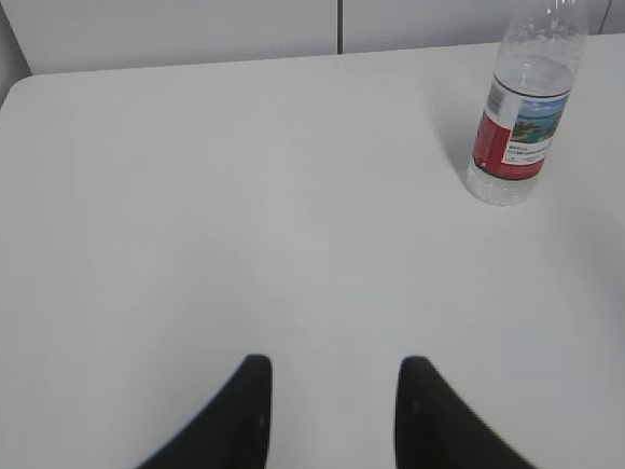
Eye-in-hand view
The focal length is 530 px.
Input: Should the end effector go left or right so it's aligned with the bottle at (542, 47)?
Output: Right.
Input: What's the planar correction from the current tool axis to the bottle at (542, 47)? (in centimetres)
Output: 15.5 cm to the right / 6.7 cm up.
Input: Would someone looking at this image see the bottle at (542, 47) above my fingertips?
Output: Yes.
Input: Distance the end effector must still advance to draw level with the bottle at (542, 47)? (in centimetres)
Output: Roughly 32.8 cm.
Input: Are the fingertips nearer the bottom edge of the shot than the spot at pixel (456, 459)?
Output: No.
